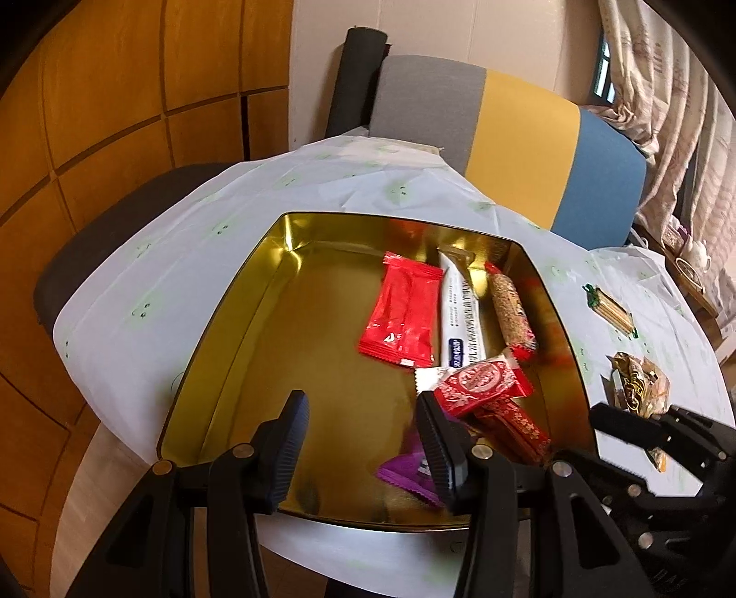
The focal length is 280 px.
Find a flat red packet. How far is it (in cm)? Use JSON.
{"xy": [403, 318], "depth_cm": 23.6}
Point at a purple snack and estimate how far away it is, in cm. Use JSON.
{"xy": [405, 469], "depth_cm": 15.3}
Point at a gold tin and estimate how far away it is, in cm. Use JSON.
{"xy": [230, 322], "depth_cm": 20.8}
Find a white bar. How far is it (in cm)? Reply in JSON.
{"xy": [462, 318], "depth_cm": 24.6}
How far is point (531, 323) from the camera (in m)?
0.241
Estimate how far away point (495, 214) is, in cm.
41.8
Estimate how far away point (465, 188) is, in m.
0.477
